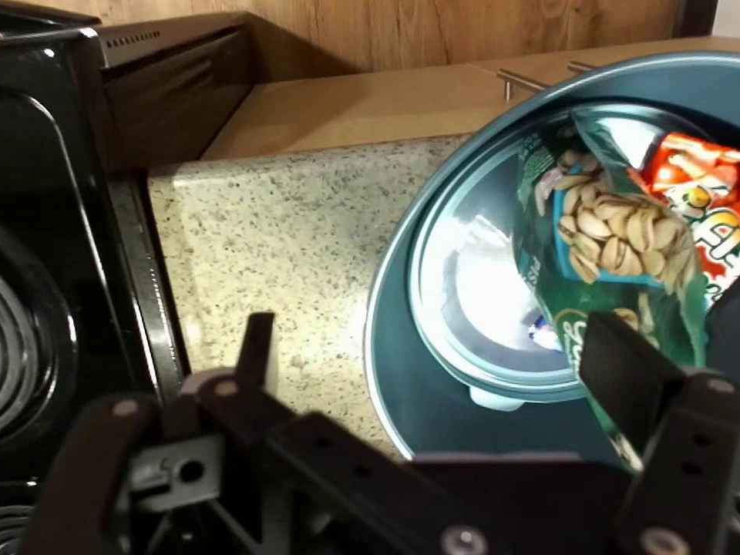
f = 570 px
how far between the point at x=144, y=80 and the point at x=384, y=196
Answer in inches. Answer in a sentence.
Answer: It comes to 8.1 inches.
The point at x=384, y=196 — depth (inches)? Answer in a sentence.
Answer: It's 16.1 inches away.
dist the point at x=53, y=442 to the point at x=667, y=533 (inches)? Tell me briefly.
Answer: Best guess: 17.8 inches.
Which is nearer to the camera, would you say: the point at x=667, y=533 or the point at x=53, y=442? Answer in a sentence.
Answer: It looks like the point at x=667, y=533 is nearer.
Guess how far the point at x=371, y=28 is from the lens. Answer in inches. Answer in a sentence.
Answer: It's 44.7 inches away.
